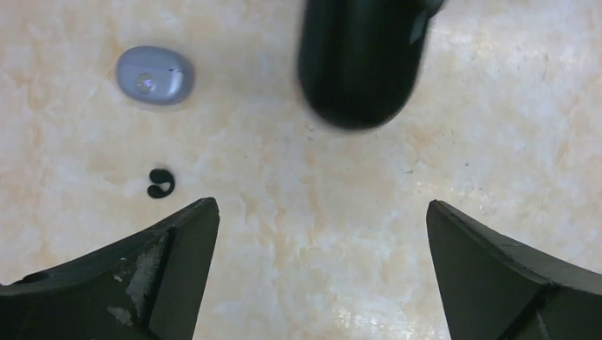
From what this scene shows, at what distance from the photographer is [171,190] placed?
0.34m

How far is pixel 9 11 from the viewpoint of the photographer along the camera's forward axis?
1.177 feet

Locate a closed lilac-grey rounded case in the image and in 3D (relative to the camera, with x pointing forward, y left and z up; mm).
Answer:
[155,75], at (309, 118, 77)

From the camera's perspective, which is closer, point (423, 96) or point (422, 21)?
point (422, 21)

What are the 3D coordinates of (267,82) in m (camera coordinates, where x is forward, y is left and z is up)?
(0.321, 0.029, 0.075)

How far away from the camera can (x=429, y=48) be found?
11.70 inches

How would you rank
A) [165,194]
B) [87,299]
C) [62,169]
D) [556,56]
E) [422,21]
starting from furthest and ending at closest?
1. [62,169]
2. [165,194]
3. [556,56]
4. [422,21]
5. [87,299]

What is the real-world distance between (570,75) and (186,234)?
0.31 metres

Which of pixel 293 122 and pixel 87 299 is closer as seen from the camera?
pixel 87 299

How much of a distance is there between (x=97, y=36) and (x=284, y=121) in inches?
7.48

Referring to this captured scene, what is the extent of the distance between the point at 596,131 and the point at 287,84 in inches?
9.80

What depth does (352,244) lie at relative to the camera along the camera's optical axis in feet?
1.04

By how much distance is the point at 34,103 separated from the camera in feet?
1.18

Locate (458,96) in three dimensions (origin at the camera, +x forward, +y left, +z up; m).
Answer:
(0.296, -0.127, 0.059)

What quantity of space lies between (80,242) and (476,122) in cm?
36.8

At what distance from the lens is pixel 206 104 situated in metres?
0.33

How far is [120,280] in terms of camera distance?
0.08 meters

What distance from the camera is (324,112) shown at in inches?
3.74
